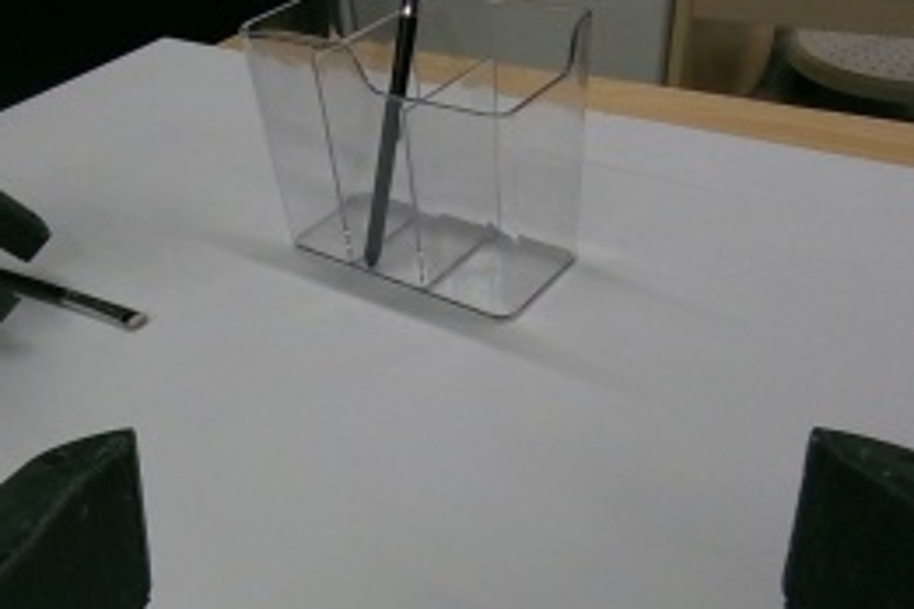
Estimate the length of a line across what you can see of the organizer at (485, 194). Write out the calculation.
Real size ≈ 13.1 cm
Opposite edges: (271, 145), (579, 163)
Size in the image = √((579 − 271)² + (163 − 145)²) = 309 px
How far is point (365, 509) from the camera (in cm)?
24.8
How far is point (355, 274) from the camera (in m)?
0.35
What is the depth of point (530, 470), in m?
0.25
